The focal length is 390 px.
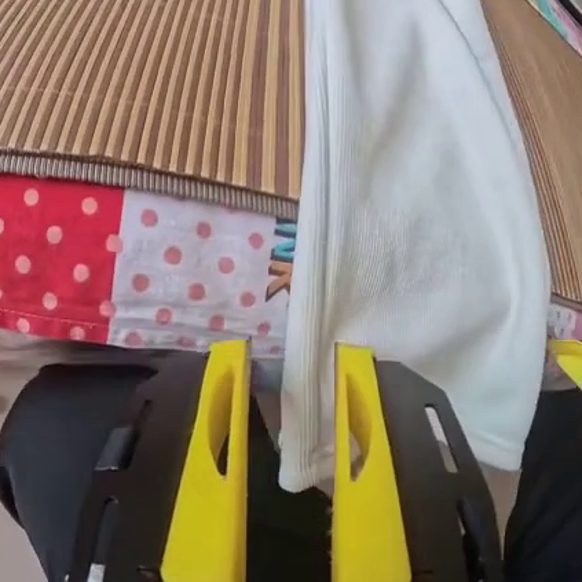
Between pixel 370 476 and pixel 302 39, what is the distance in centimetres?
31.3

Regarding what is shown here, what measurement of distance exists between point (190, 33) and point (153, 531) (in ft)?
0.924

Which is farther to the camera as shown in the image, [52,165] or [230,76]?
[230,76]

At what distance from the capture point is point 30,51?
17.9 centimetres

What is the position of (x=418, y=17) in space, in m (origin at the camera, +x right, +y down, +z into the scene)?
(0.117, -0.263, 0.310)

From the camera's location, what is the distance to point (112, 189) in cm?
18.5

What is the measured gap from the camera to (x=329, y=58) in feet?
0.854

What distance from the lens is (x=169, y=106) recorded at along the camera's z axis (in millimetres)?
207

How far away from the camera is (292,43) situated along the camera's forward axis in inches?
10.65

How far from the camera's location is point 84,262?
7.12 inches

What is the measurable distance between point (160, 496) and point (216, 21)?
0.972 feet

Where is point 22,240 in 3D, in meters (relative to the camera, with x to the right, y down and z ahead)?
(-0.132, -0.030, 0.167)

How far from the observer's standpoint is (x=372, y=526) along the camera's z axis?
6.4 cm

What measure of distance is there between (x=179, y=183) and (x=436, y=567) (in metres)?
0.195

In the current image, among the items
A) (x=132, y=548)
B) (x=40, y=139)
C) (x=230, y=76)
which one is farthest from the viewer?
(x=230, y=76)

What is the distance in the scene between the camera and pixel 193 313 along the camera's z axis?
20.8 cm

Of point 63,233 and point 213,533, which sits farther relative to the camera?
point 63,233

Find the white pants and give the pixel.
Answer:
[409, 175]
